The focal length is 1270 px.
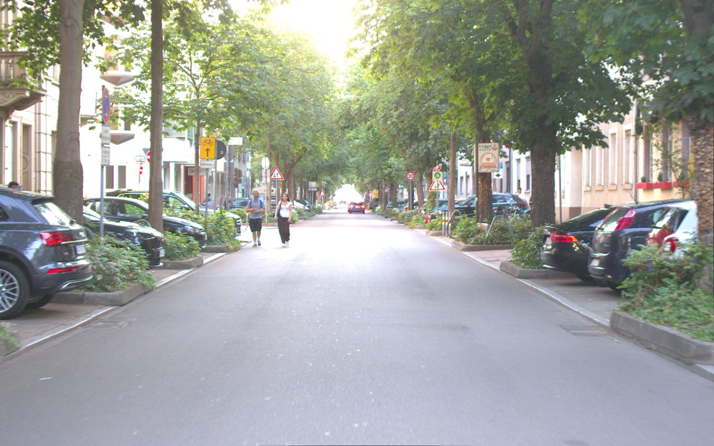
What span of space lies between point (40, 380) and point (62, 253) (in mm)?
4952

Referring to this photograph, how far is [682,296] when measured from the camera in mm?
14599

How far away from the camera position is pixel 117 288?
1972 centimetres

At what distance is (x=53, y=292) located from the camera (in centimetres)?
1590

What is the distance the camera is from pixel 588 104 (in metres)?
22.7

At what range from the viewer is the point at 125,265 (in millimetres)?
19485

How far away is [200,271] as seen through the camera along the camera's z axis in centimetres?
2829

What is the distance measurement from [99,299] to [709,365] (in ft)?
31.6

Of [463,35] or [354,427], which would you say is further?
[463,35]

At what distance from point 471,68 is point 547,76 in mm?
2197

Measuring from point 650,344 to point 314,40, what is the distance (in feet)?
182

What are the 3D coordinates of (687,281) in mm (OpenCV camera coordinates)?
(3980, 743, 15226)

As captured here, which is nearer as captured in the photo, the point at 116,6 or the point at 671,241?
the point at 671,241

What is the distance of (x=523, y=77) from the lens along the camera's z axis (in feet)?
87.4

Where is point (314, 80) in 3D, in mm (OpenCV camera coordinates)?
(-2090, -7165, 66523)

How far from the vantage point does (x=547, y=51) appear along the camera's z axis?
78.6 feet

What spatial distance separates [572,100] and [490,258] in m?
11.2

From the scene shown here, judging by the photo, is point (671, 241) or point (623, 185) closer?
point (671, 241)

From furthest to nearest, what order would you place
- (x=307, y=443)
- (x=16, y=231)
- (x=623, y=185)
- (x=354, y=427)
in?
(x=623, y=185)
(x=16, y=231)
(x=354, y=427)
(x=307, y=443)

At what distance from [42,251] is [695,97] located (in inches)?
317

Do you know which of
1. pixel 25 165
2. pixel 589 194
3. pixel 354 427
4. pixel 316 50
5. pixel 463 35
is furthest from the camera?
pixel 316 50

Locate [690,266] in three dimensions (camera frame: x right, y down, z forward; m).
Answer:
(3.94, 0.56, 14.94)

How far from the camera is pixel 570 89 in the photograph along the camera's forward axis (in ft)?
79.4
